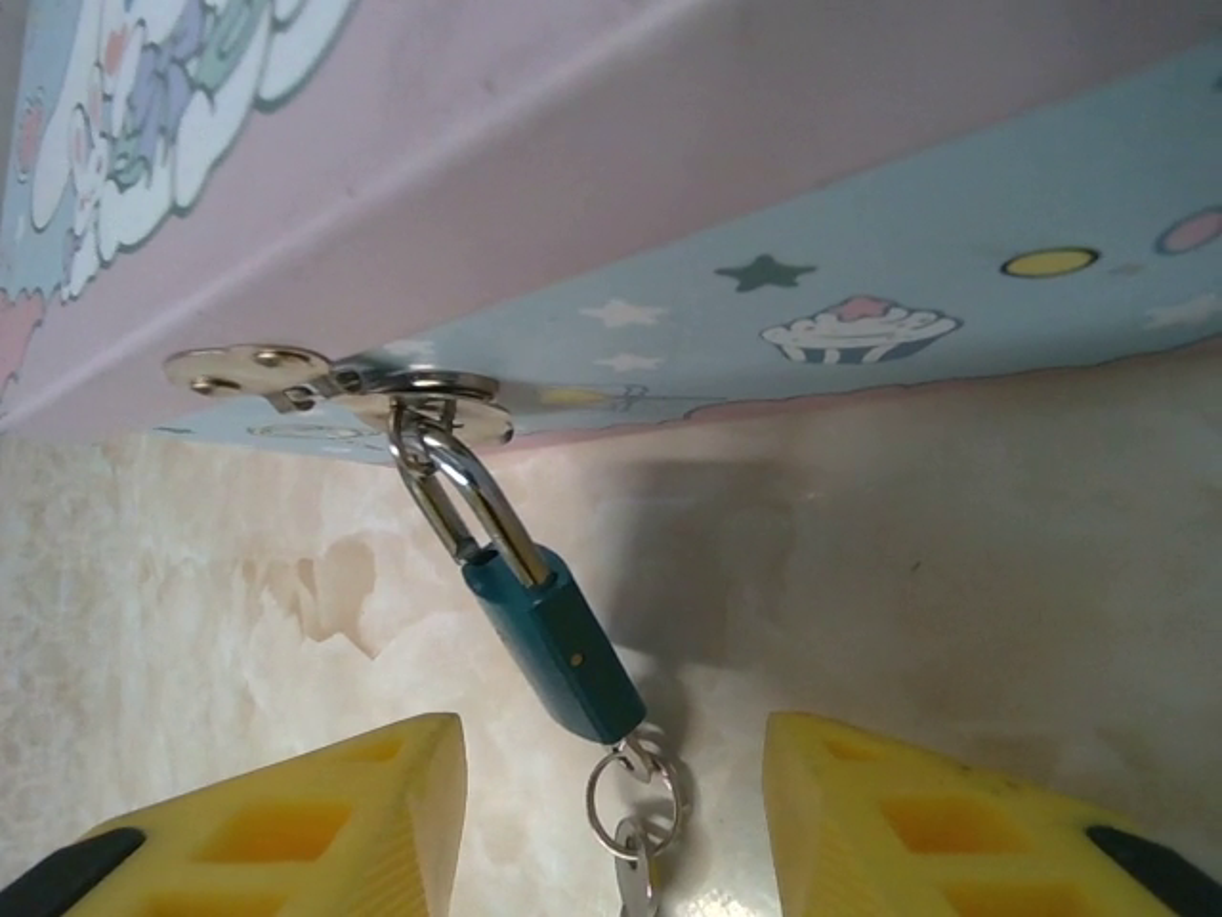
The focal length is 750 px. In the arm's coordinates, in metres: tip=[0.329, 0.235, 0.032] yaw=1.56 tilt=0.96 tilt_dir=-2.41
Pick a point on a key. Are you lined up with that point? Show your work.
Key: pixel (634, 889)
Going straight down, the gripper lands at: (714, 732)
Gap right in the picture ≈ -0.016 m
Gap up in the picture ≈ -0.025 m
Picture right, in the arm's axes = (cos(yaw), sin(yaw)) = (cos(1.56), sin(1.56)) = (0.011, 1.000)
Picture up, in the arm's axes = (-sin(yaw), cos(yaw)) = (-1.000, 0.011)
Move = gap right × picture right + gap up × picture up = -0.016 × (0.011, 1.000) + (-0.025) × (-1.000, 0.011) = (0.025, -0.016) m
New position = tip + move = (0.329, 0.235) + (0.025, -0.016) = (0.354, 0.219) m
Distance to move = √(0.025² + (-0.016)²) = 0.030 m
Lined up (within 0.02 m)? 0.030 ≥ 0.02, so no
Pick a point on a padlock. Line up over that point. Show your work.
Padlock: pixel (564, 650)
Going straight down, the gripper lands at: (714, 732)
Gap right in the picture ≈ -0.006 m
Gap up in the picture ≈ 0.012 m
Picture right, in the arm's axes = (cos(yaw), sin(yaw)) = (cos(1.56), sin(1.56)) = (0.011, 1.000)
Picture up, in the arm's axes = (-sin(yaw), cos(yaw)) = (-1.000, 0.011)
Move = gap right × picture right + gap up × picture up = -0.006 × (0.011, 1.000) + 0.012 × (-1.000, 0.011) = (-0.012, -0.006) m
New position = tip + move = (0.329, 0.235) + (-0.012, -0.006) = (0.317, 0.229) m
Distance to move = √((-0.012)² + (-0.006)²) = 0.013 m
Lined up already (within 0.02 m)? 0.013 < 0.02, so yes
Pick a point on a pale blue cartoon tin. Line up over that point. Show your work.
Pale blue cartoon tin: pixel (898, 249)
Going straight down, the gripper lands at: (714, 732)
Gap right in the picture ≈ 0.048 m
Gap up in the picture ≈ 0.042 m
Picture right, in the arm's axes = (cos(yaw), sin(yaw)) = (cos(1.56), sin(1.56)) = (0.011, 1.000)
Picture up, in the arm's axes = (-sin(yaw), cos(yaw)) = (-1.000, 0.011)
Move = gap right × picture right + gap up × picture up = 0.048 × (0.011, 1.000) + 0.042 × (-1.000, 0.011) = (-0.041, 0.048) m
New position = tip + move = (0.329, 0.235) + (-0.041, 0.048) = (0.288, 0.283) m
Distance to move = √((-0.041)² + 0.048²) = 0.063 m
Lined up already (within 0.02 m)? 0.063 ≥ 0.02, so no
